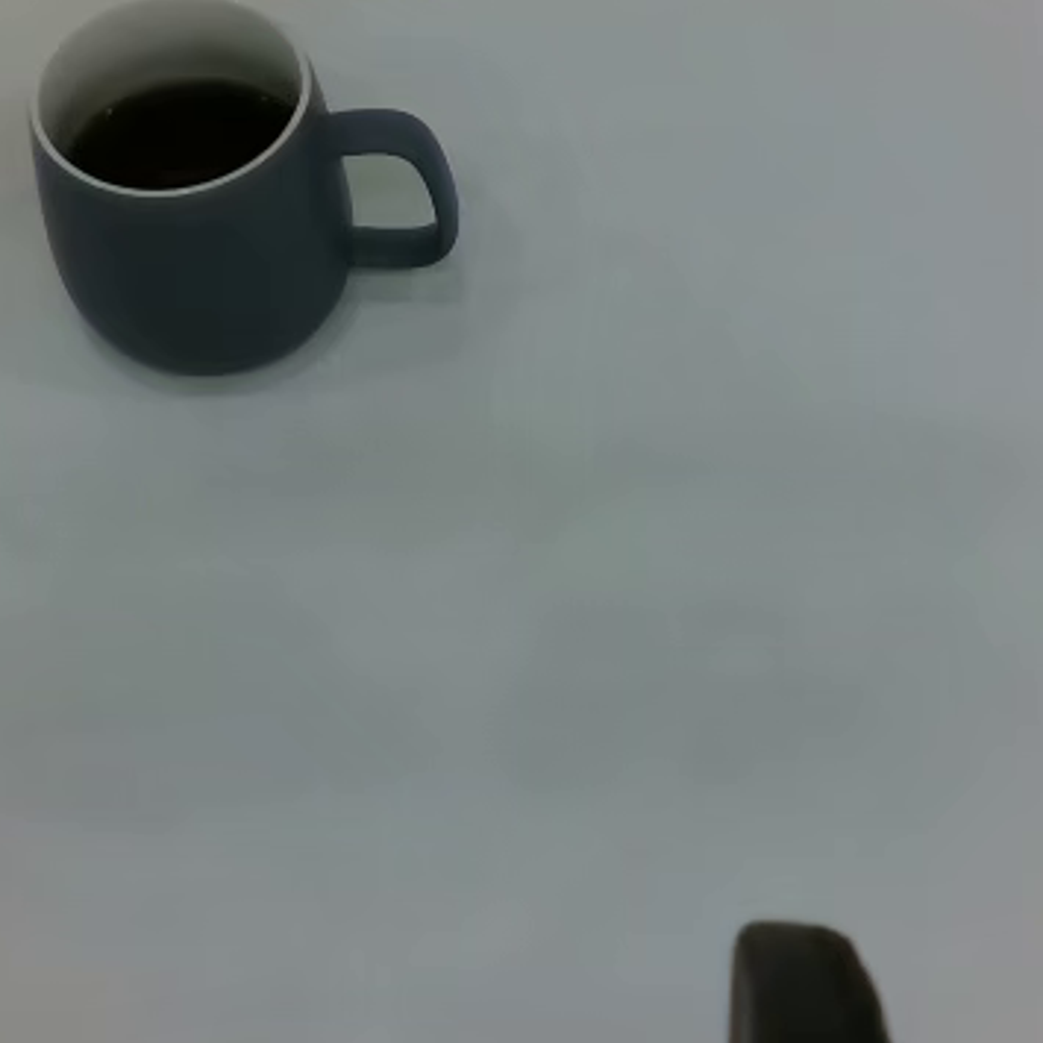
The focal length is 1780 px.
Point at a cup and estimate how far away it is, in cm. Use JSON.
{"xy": [213, 277], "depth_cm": 52.7}
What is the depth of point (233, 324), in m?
0.547
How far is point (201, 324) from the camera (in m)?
0.544
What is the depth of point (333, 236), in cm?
55.8
